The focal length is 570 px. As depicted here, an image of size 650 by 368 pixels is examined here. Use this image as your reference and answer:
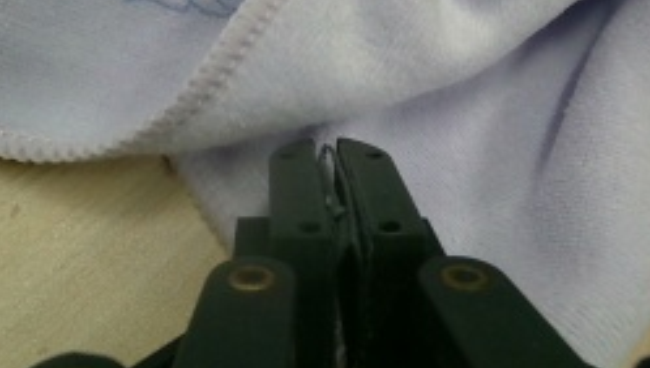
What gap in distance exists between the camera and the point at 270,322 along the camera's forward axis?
0.062 meters

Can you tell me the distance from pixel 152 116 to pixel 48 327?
44 millimetres

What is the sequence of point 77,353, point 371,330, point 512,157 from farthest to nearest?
point 512,157
point 371,330
point 77,353

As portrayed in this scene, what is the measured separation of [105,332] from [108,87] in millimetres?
44

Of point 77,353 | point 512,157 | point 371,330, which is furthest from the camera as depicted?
point 512,157

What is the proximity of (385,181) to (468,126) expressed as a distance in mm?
55

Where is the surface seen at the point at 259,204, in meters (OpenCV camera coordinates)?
(-0.011, 0.004, 0.098)

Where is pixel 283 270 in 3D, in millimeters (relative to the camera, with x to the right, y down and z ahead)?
(-5, 10, 70)

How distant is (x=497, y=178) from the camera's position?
12.6 cm

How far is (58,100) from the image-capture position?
0.296 feet

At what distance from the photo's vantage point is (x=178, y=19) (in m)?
0.096

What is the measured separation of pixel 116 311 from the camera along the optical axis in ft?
0.339

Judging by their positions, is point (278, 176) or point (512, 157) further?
point (512, 157)

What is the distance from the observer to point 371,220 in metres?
0.079

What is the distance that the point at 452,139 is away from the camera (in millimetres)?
131

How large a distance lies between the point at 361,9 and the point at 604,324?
0.223 ft

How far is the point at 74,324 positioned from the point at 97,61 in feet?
0.154

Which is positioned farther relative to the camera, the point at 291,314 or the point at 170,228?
the point at 170,228

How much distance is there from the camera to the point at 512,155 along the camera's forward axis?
13.1 centimetres

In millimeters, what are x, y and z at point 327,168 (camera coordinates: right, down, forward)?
(0, -3, 101)

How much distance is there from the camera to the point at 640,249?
0.363 feet

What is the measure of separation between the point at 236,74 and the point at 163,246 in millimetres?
33

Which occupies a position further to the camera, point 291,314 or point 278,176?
point 278,176
